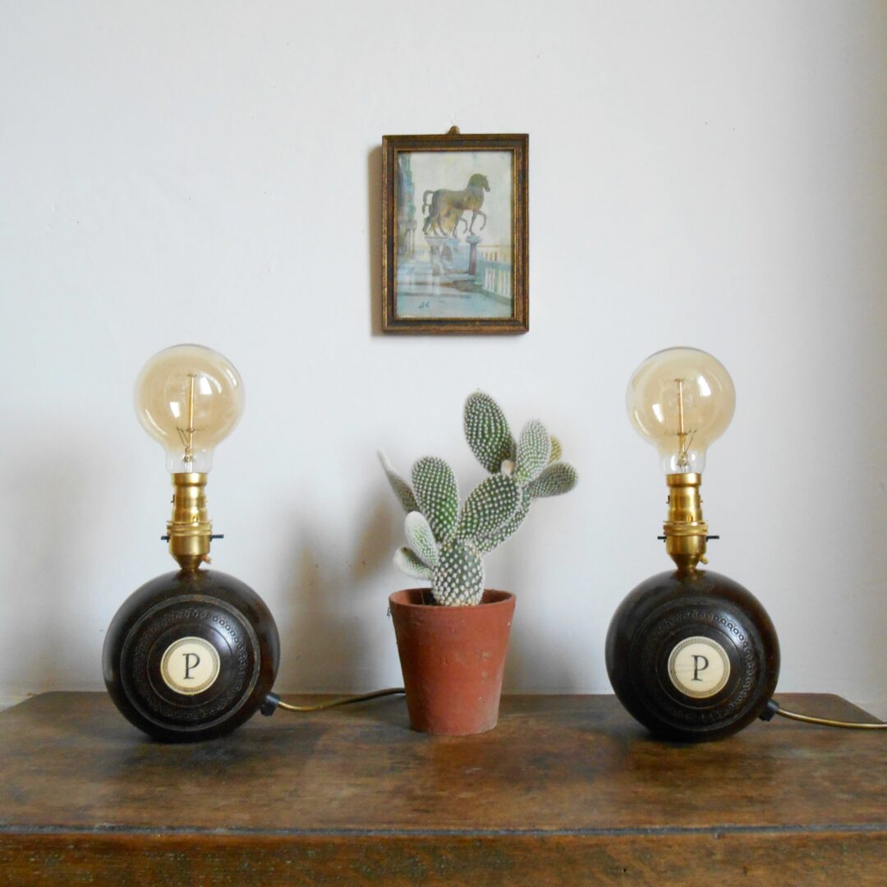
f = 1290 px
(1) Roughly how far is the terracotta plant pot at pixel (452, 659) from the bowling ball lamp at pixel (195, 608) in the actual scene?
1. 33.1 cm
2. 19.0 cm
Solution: 2. 19.0 cm
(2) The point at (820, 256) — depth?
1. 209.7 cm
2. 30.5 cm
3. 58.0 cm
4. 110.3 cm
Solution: 4. 110.3 cm
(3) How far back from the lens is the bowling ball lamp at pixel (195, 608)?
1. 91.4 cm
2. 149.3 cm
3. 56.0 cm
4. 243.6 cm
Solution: 1. 91.4 cm
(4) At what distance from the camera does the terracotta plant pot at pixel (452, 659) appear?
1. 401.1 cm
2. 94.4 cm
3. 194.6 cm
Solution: 2. 94.4 cm
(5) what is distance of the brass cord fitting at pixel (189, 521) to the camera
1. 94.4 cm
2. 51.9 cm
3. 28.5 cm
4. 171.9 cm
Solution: 1. 94.4 cm
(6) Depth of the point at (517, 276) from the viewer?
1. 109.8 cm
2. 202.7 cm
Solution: 1. 109.8 cm
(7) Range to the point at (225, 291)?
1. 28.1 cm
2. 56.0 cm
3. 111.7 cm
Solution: 3. 111.7 cm
